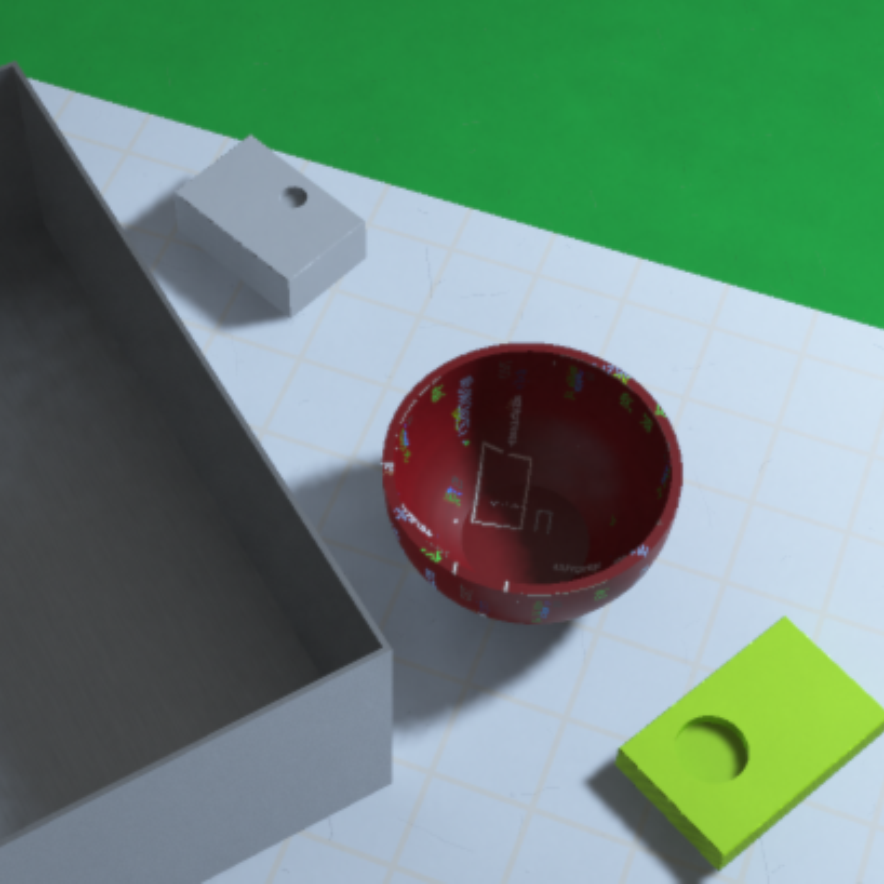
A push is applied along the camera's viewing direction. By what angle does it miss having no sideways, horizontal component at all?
34 degrees.
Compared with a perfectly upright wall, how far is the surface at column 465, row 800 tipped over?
90 degrees.
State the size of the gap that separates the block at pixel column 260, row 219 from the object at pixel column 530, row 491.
0.08 m.
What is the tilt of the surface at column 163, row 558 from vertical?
90 degrees.
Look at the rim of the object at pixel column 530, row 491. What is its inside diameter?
0.09 m.
